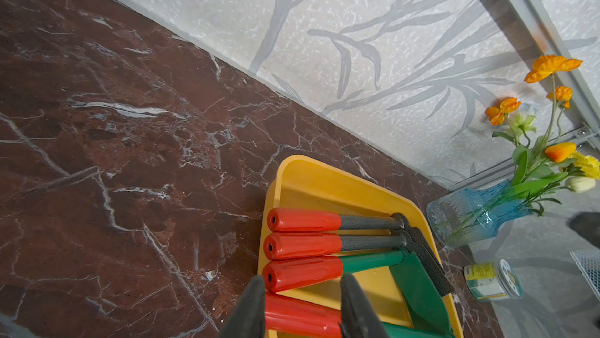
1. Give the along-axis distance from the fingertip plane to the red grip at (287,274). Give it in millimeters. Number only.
89
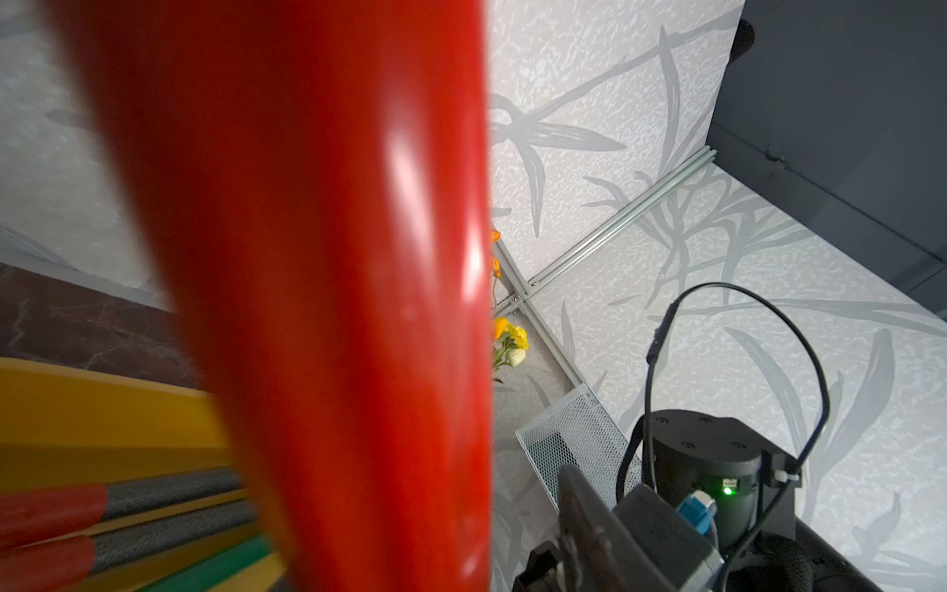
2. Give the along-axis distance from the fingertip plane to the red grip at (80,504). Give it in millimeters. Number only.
60
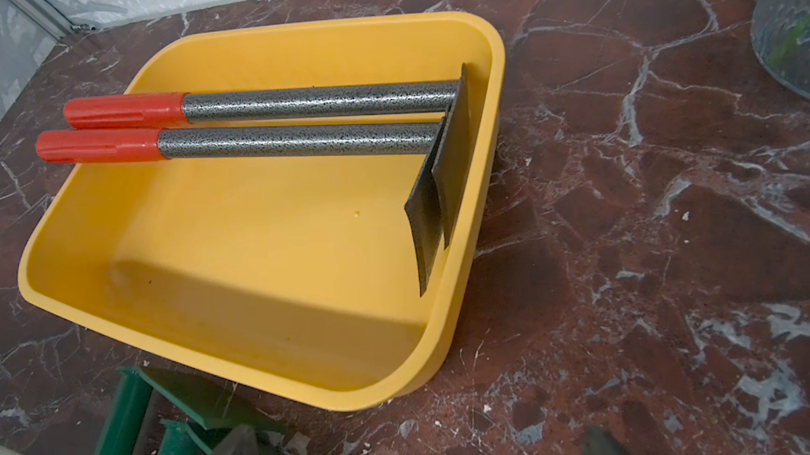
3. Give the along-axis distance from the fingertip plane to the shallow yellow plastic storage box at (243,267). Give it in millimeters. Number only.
223
